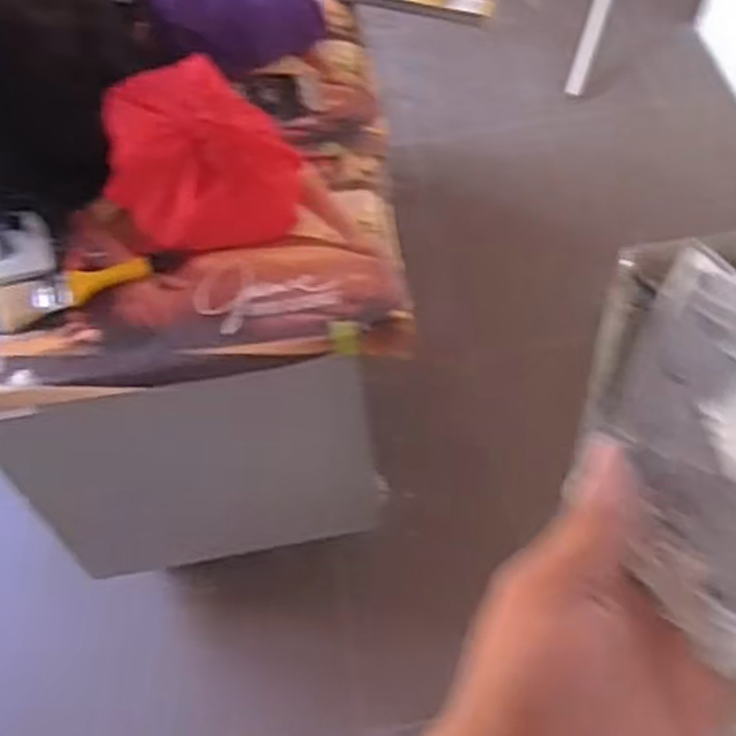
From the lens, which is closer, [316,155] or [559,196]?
[316,155]

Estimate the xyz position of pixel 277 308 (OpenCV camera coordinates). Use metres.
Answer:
(-0.103, -0.071, 1.075)

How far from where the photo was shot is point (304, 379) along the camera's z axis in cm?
165.1

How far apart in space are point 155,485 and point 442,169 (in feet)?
3.419

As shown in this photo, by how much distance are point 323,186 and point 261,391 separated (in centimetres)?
52.0

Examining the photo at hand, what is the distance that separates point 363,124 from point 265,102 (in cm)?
14.0

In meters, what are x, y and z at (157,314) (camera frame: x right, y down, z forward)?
(-0.240, -0.064, 1.086)

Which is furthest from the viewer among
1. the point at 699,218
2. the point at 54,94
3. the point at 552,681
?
the point at 699,218

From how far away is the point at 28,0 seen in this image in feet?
3.150

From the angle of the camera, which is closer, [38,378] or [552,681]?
[552,681]

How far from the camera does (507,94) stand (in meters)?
2.250

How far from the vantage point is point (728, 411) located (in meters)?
0.311

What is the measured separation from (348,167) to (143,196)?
29.2 centimetres

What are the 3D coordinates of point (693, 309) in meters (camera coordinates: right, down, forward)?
(0.120, -0.022, 0.329)

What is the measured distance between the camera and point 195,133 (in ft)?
3.219

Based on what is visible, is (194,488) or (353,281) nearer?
(353,281)

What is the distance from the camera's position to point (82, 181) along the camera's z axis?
3.679 feet

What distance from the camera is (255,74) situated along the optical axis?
1.291 m

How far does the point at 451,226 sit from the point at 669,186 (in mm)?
534

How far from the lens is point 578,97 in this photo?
226.0cm

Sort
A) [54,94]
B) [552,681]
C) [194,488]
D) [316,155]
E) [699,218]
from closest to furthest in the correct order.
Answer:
[552,681]
[54,94]
[316,155]
[194,488]
[699,218]

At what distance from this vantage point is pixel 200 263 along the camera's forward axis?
111.2cm

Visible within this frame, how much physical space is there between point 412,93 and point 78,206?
4.036 feet
